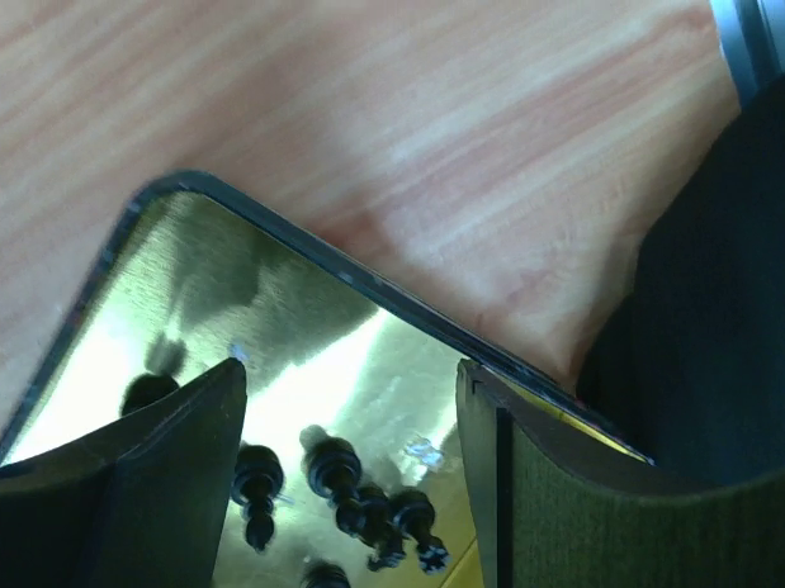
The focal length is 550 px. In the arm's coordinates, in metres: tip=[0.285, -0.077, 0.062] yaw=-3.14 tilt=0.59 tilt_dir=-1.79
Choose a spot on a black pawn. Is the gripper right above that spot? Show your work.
Black pawn: pixel (259, 472)
Spot straight below the gripper: (340, 333)
Gap right in the picture ≈ -0.028 m
Gap up in the picture ≈ -0.048 m
Picture right, in the arm's axes = (cos(yaw), sin(yaw)) = (cos(-3.14), sin(-3.14)) = (-1.000, -0.002)
Picture up, in the arm's axes = (-sin(yaw), cos(yaw)) = (0.002, -1.000)
Move = gap right · picture right + gap up · picture up = -0.028 · (-1.000, -0.002) + (-0.048) · (0.002, -1.000) = (0.028, 0.048) m
Goal = tip + move = (0.285, -0.077) + (0.028, 0.048) = (0.313, -0.029) m
Distance to move = √(0.028² + 0.048²) = 0.056 m
Lined up (within 0.02 m)? 0.056 ≥ 0.02, so no
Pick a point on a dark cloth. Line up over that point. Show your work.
Dark cloth: pixel (747, 370)
Spot straight below the gripper: (340, 333)
Gap right in the picture ≈ 0.114 m
Gap up in the picture ≈ -0.002 m
Picture right, in the arm's axes = (cos(yaw), sin(yaw)) = (cos(-3.14), sin(-3.14)) = (-1.000, -0.002)
Picture up, in the arm's axes = (-sin(yaw), cos(yaw)) = (0.002, -1.000)
Move = gap right · picture right + gap up · picture up = 0.114 · (-1.000, -0.002) + (-0.002) · (0.002, -1.000) = (-0.114, 0.002) m
Goal = tip + move = (0.285, -0.077) + (-0.114, 0.002) = (0.171, -0.075) m
Distance to move = √((-0.114)² + 0.002²) = 0.114 m
Lined up before the move (within 0.02 m)? 0.114 ≥ 0.02, so no
